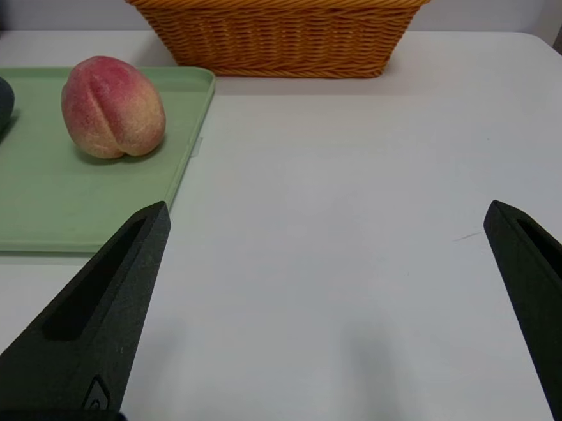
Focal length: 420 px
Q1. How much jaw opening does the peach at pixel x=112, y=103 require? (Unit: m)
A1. 0.069 metres

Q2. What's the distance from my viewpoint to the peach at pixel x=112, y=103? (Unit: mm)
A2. 287 millimetres

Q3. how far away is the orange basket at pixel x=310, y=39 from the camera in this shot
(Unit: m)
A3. 0.411 metres

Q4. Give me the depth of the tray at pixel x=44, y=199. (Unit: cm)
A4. 29.5 centimetres

